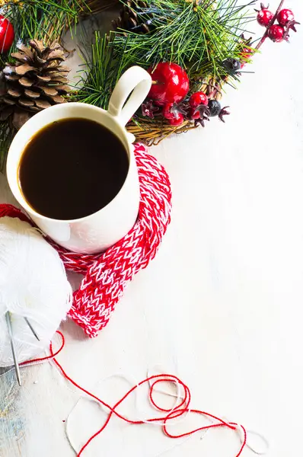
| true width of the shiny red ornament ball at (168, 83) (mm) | 29 |
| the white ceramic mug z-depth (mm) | 539 |
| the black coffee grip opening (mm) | 74 |
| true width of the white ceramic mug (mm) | 87 |
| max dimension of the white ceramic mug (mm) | 127 |
